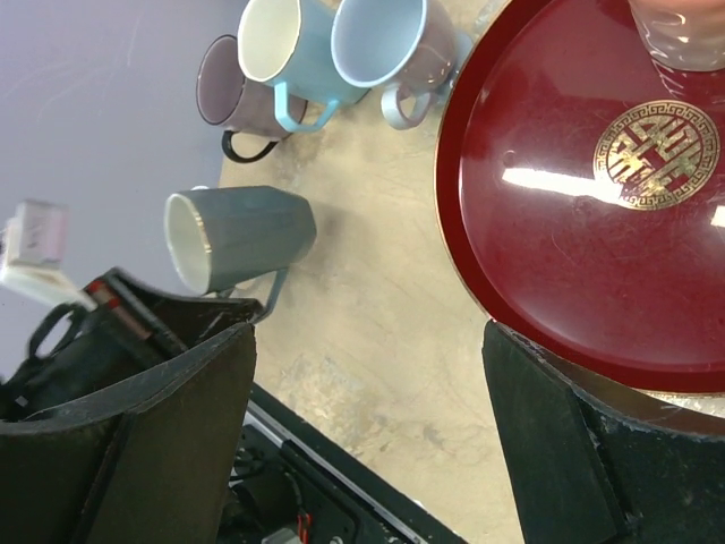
1. Looking at this photo, what's the depth of the plate at pixel [566, 227]? (in metres)
The plate at pixel [566, 227] lies at roughly 0.322 meters from the camera.
2. How much more depth does the spot at pixel [100, 188] have than the spot at pixel [349, 365]? (in metres)
Relative to the camera, the spot at pixel [100, 188] is deeper than the spot at pixel [349, 365] by 0.073 meters.
3. Taking depth into account, what's the distance between the spot at pixel [100, 188] and the spot at pixel [373, 115]? (in metres)
The segment joining the spot at pixel [100, 188] and the spot at pixel [373, 115] has a length of 0.347 meters.
4. What's the z-distance of the spot at pixel [124, 205] from the camera? (in metres)
The camera is separated from the spot at pixel [124, 205] by 0.559 meters.
